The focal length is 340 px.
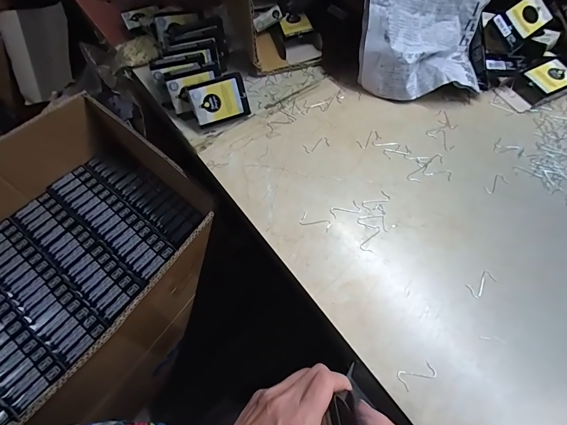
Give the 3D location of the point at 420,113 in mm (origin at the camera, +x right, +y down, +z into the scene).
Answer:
(194, -140, 481)

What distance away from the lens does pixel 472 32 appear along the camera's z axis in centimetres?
48.5

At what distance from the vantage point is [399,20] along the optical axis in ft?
1.453

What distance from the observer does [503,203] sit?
408 millimetres

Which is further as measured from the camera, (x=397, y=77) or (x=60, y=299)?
(x=60, y=299)

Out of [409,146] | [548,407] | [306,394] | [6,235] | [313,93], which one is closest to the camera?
[306,394]

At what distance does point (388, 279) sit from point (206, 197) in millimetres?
359

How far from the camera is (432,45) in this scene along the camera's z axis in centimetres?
46.5

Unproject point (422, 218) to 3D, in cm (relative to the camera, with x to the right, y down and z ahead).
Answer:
(16.3, 0.7, 39.8)

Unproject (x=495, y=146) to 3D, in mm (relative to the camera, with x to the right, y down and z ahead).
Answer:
(282, -88, 454)

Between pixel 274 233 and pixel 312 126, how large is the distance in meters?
0.170

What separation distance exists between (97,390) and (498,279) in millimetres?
494

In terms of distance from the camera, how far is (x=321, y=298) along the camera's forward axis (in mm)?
354

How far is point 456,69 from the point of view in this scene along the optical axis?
18.56 inches

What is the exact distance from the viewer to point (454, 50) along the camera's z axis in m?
0.497

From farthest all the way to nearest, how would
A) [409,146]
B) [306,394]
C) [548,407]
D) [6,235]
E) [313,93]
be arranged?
[6,235] > [313,93] > [409,146] > [548,407] > [306,394]

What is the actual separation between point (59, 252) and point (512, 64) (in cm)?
75.1

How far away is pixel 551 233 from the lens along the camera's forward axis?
1.276ft

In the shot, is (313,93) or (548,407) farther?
(313,93)

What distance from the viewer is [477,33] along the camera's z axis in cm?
48.8

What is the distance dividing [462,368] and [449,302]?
0.062 meters

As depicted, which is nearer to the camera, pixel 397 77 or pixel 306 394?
pixel 306 394

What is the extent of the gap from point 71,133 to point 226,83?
1.070 ft
